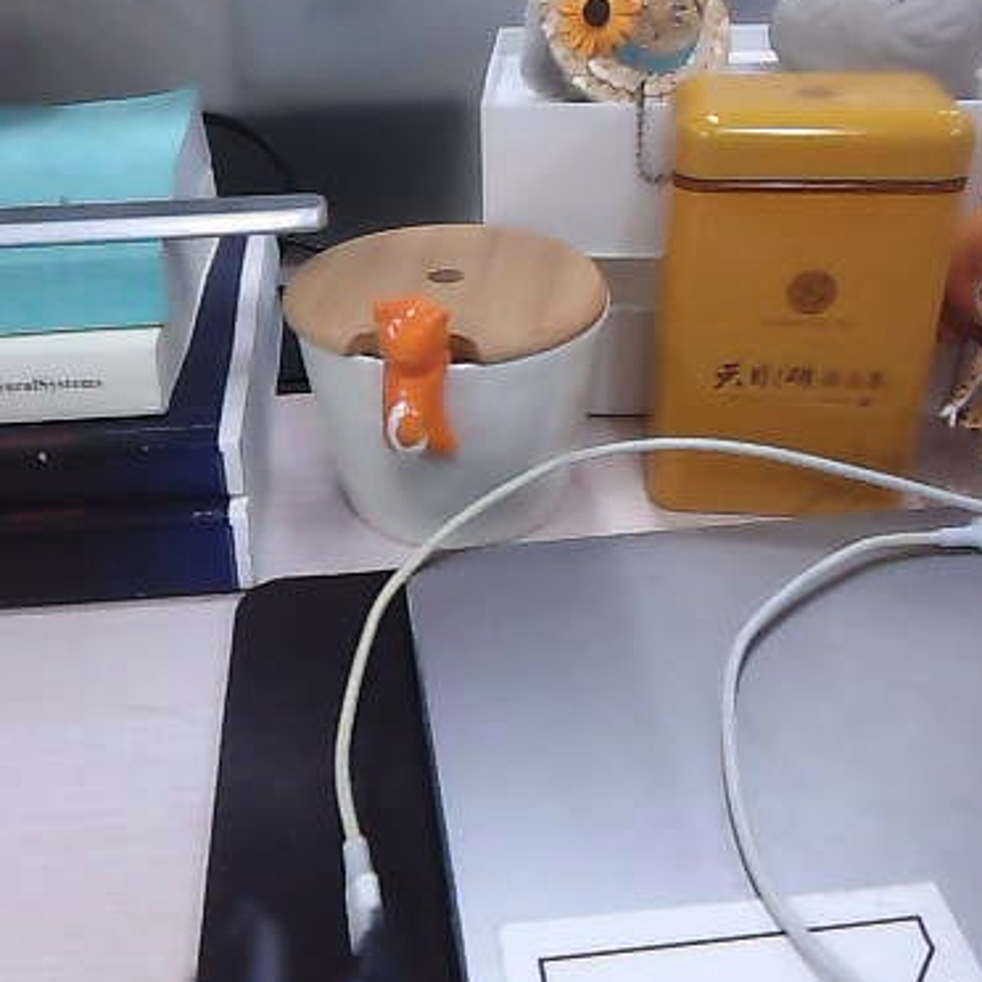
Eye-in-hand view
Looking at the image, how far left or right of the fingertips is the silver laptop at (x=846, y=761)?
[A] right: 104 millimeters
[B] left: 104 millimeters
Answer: A
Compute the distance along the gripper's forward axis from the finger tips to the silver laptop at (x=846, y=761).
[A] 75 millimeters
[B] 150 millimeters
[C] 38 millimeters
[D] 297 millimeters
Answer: B
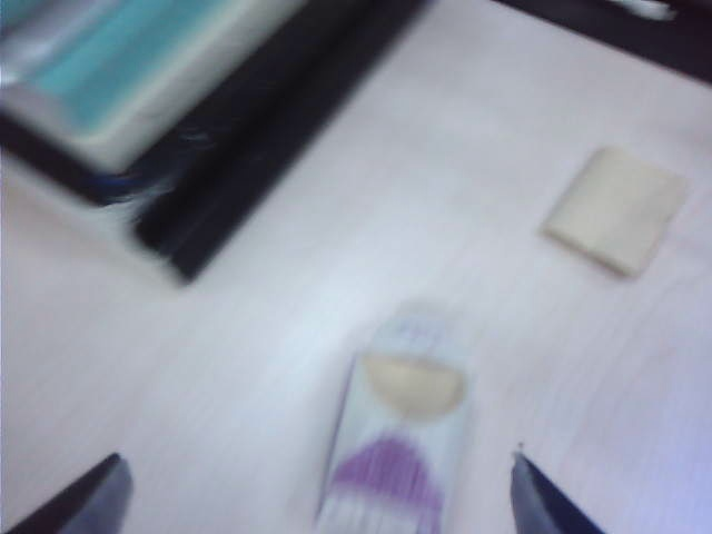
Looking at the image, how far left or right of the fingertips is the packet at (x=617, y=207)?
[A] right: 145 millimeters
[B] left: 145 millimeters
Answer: A
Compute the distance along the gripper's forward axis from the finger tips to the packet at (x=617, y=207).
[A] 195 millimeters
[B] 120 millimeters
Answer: A
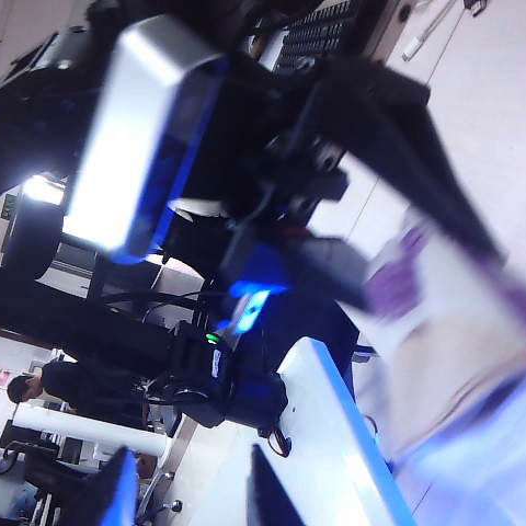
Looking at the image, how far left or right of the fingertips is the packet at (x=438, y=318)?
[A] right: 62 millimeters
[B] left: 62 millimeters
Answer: A
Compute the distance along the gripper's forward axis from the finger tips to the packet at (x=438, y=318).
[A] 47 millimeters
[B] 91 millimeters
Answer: A
